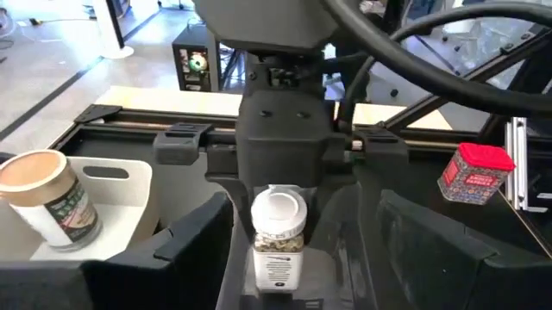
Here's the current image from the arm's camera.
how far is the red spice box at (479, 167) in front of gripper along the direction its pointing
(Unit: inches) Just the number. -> 10.0
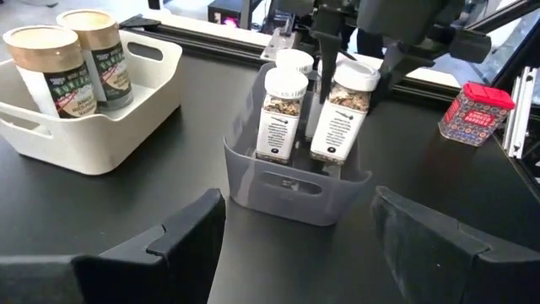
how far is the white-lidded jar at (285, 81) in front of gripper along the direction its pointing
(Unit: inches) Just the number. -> 7.7
